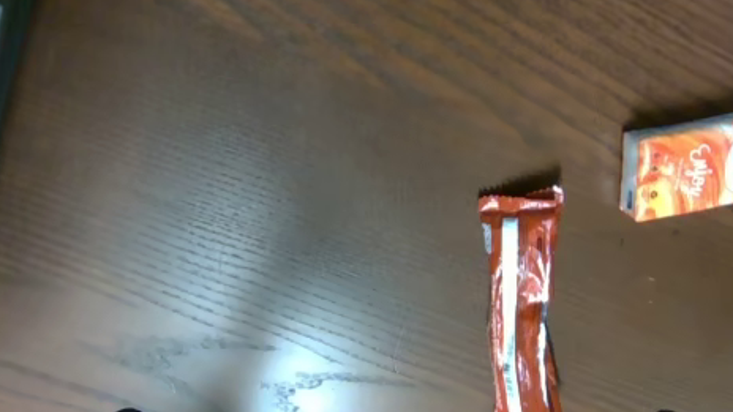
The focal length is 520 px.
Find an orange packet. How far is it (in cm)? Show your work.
Position in the image: (686, 161)
Endpoints: (683, 125), (697, 211)
Apparent size = sqrt((697 - 683)^2 + (211 - 125)^2) = 87 px
Real size: about 5.2 cm
Distance = focal length * real size / apparent size = 520 * 5.2 / 87 = 31.1 cm
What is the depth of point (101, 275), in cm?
31.7
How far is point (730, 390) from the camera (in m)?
0.40
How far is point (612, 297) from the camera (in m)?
0.36
